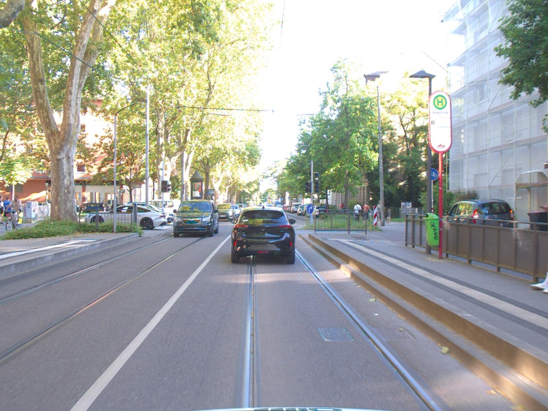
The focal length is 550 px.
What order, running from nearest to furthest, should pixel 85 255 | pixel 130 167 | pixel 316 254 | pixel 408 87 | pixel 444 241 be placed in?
pixel 444 241
pixel 85 255
pixel 316 254
pixel 408 87
pixel 130 167

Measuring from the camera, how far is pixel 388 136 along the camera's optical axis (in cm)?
6246

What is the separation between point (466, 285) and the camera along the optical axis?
8.36 meters

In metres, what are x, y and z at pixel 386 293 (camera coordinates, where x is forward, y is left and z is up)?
(8.79, -1.78, -1.33)

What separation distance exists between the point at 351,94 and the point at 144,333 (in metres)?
46.2

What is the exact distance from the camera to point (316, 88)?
4903 centimetres

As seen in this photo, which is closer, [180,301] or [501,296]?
[501,296]

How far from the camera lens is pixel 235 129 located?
44820 millimetres

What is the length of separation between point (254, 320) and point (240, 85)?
39491 millimetres

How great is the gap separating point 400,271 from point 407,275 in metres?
0.62

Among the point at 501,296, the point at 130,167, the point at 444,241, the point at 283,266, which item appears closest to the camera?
the point at 501,296

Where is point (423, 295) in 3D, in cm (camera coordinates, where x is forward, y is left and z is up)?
(748, -202, -116)

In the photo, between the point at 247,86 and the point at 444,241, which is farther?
the point at 247,86

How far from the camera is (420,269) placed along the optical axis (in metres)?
10.4

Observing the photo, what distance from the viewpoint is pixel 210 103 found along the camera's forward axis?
49316 millimetres

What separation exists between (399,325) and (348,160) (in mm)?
41340

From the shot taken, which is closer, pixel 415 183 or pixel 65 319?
pixel 65 319

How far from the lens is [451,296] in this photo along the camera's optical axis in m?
7.25

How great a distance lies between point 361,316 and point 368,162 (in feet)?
163

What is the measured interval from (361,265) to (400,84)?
49.3 meters

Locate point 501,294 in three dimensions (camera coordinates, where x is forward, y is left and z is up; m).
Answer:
(7.44, -3.05, -1.14)

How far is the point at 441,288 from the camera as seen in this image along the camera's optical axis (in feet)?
26.0

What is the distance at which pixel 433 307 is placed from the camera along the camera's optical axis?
7.08m
